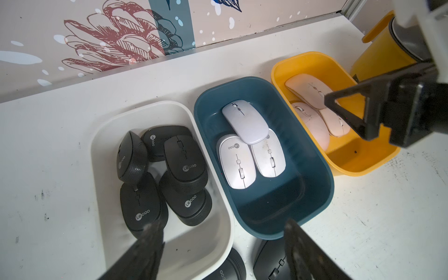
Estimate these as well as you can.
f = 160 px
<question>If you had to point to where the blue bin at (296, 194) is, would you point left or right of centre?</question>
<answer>Right</answer>
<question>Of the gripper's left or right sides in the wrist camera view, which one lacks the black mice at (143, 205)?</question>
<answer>Right</answer>
